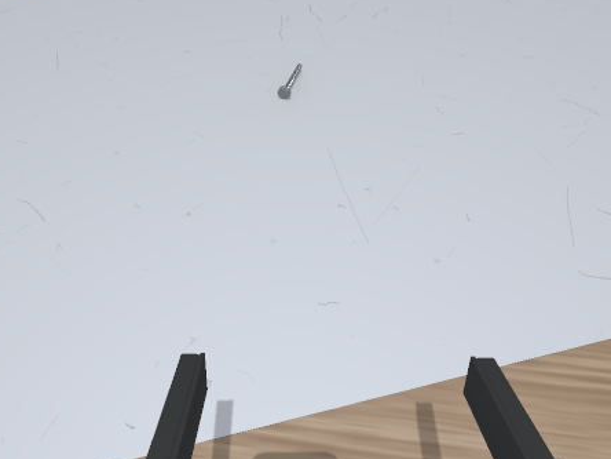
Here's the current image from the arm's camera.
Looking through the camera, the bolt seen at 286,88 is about 26.7 centimetres away.
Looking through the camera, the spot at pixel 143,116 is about 26.3 centimetres away.
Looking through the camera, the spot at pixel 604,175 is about 24.4 centimetres away.
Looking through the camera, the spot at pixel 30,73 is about 28.2 centimetres away.
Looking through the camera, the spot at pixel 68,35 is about 30.4 centimetres away.
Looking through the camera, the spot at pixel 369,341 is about 19.1 centimetres away.
